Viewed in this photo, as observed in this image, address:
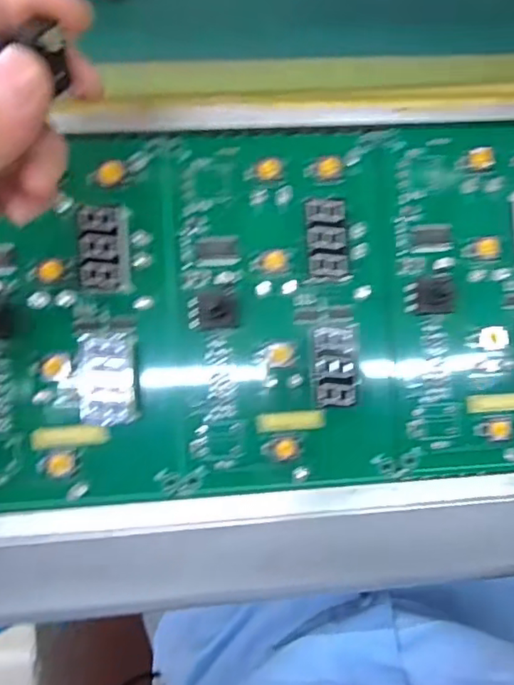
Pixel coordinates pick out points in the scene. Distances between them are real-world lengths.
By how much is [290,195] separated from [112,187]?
0.273 ft

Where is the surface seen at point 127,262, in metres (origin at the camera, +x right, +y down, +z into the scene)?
(-0.056, -0.035, 0.269)

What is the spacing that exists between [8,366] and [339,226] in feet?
0.536

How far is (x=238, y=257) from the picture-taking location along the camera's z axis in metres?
0.273

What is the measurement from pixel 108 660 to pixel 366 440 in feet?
1.578

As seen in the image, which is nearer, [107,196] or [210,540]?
[210,540]

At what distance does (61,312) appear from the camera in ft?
0.907

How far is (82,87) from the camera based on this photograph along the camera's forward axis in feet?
0.664

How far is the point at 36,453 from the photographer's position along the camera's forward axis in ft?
0.889

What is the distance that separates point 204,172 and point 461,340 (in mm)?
147

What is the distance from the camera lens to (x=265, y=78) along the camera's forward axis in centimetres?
27.1

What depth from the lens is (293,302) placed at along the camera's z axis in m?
0.269

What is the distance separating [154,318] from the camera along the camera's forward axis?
27.6cm

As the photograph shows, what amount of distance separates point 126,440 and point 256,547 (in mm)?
78

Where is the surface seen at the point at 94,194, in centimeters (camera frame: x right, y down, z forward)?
(-7.3, -6.8, 28.2)

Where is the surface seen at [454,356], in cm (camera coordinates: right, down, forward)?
(9.7, 0.7, 26.2)

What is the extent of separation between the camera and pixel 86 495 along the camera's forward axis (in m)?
0.269

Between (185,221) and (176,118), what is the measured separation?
0.152ft

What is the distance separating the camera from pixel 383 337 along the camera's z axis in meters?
0.267
